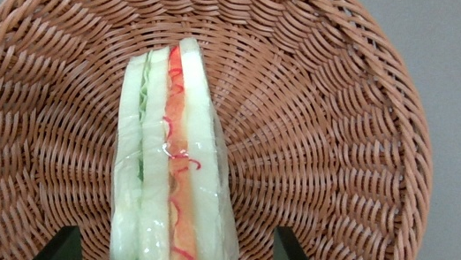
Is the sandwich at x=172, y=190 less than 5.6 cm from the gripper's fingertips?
yes
